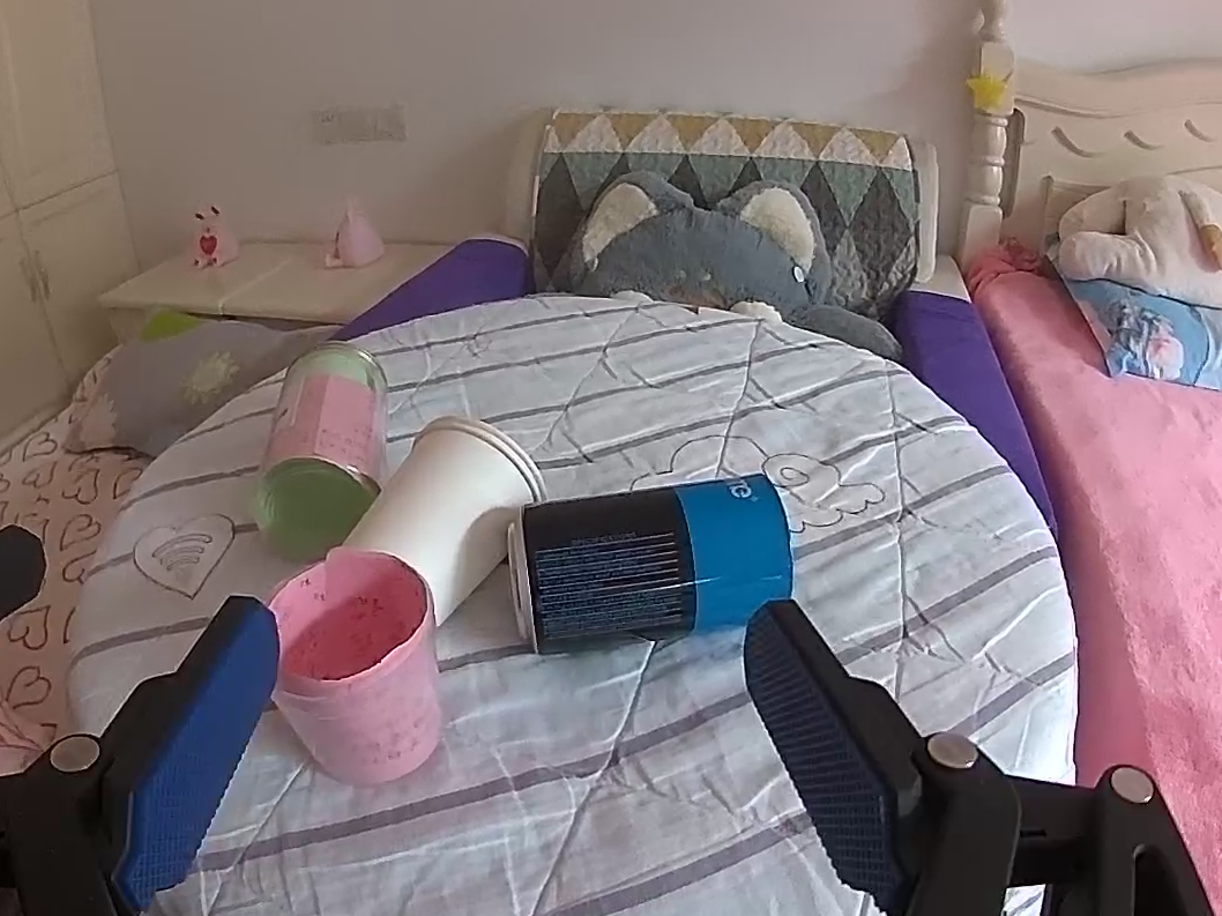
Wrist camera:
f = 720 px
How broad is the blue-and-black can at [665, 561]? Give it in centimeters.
6.0cm
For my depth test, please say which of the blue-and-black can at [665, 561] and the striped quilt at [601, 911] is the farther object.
the blue-and-black can
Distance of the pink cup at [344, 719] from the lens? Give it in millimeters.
218mm
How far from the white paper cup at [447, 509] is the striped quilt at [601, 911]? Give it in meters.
0.174m
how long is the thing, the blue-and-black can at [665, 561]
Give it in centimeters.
11.0cm
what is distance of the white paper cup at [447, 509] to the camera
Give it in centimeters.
30.2cm
